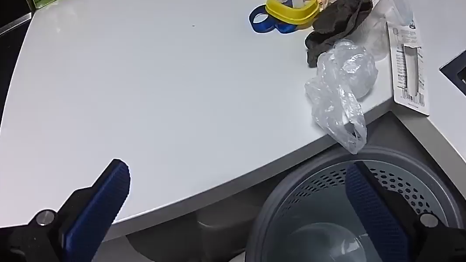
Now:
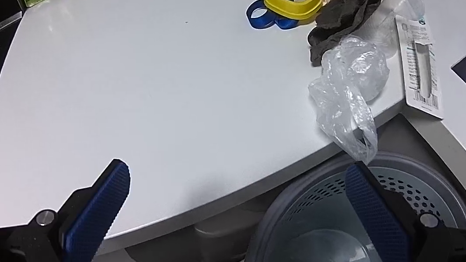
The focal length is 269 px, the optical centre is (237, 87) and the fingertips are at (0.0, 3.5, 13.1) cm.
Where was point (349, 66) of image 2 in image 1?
[340, 67]
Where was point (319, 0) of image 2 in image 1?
[316, 6]
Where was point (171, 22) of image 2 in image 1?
[177, 25]
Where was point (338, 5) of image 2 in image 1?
[333, 11]
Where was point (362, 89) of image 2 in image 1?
[353, 87]
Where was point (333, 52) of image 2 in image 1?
[328, 55]
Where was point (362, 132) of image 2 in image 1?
[353, 125]
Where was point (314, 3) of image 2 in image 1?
[311, 9]
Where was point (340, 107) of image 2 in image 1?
[333, 102]
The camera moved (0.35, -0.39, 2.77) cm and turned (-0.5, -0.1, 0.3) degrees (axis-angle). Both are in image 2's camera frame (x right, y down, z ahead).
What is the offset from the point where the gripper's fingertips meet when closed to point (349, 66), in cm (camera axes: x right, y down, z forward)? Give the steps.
Same point in image 1: (340, 67)
Lens distortion: small
Without the rotation = (340, 67) rotated by (0.5, 0.1, -0.3) degrees = (340, 64)
Disparity in x = 340 - 349 = -9 px, too small to triangulate
Depth by eye ≈ 21.7 cm
Right of the camera ≈ 9.6 cm
Down from the camera ≈ -1.8 cm
From the fingertips = (right, down, depth) - fingertips = (9.6, -1.8, 21.7) - (0.0, 3.5, 13.1) = (9.6, -5.3, 8.6) cm
Is that point where the fingertips would close? no
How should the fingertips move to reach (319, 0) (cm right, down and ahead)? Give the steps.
Same point in image 1: (316, 6)
Lens distortion: small
Without the rotation = (316, 6) rotated by (0.5, 0.1, -0.3) degrees = (316, 3)
Disparity in x = 316 - 319 = -3 px, too small to triangulate
Depth by eye ≈ 32.5 cm
Right of the camera ≈ 10.6 cm
Down from the camera ≈ -11.3 cm
From the fingertips = (right, down, depth) - fingertips = (10.6, -11.3, 32.5) - (0.0, 3.5, 13.1) = (10.6, -14.8, 19.4) cm
Is that point where the fingertips would close? no
